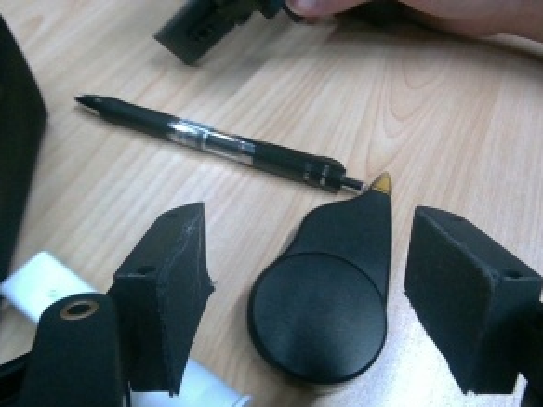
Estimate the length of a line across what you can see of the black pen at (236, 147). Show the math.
True span ≈ 14.3 cm
Edges: (81, 103), (365, 184)
Apparent span = √((365 − 81)² + (184 − 103)²) = 295 px
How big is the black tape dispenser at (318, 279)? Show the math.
True span ≈ 6.8 cm
Edges: (313, 383), (323, 207)
Apparent span = √((323 − 313)² + (383 − 207)²) = 176 px
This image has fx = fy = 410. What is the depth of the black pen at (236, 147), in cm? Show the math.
Depth = focal length × true span / apparent span = 410 × 14.3 / 295 = 19.9 cm
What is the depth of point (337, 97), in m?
0.224
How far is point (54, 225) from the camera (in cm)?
16.9
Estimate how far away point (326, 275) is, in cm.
14.6
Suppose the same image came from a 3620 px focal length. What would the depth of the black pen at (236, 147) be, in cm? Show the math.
Depth = focal length × true span / apparent span = 3620 × 14.3 / 295 = 175.5 cm
